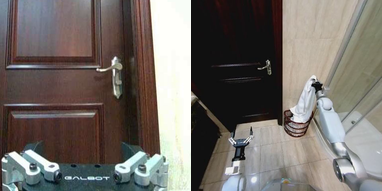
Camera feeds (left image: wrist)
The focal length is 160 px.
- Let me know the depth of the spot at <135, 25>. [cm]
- 69.5cm, roughly.
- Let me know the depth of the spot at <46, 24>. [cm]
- 72.0cm, roughly.
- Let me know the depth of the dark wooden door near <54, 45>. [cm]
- 71.3cm, roughly.
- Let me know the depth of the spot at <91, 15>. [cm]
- 76.7cm, roughly.
